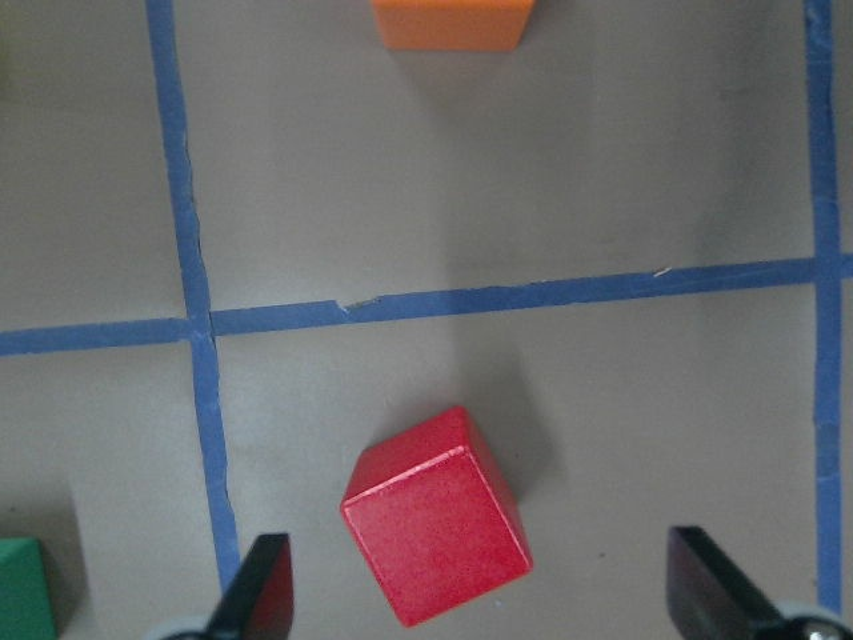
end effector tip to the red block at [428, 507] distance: 4.5 centimetres.
